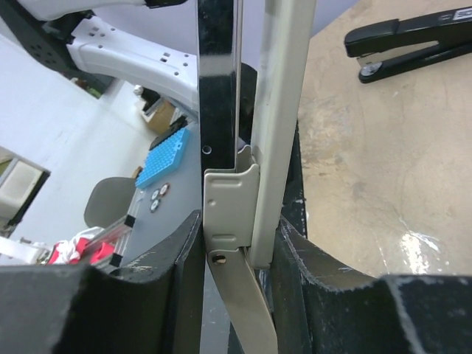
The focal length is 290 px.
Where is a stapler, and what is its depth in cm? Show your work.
Pixel: (389, 48)
Edges: (406, 20), (419, 67)
Apparent size = sqrt((419 - 406)^2 + (67 - 20)^2) = 49 px
Actual size: about 5.7 cm
Distance from the camera = focal length * actual size / apparent size = 290 * 5.7 / 49 = 33.7 cm
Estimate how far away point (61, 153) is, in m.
2.277
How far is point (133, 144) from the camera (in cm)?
272.8
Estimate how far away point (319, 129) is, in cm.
42.4
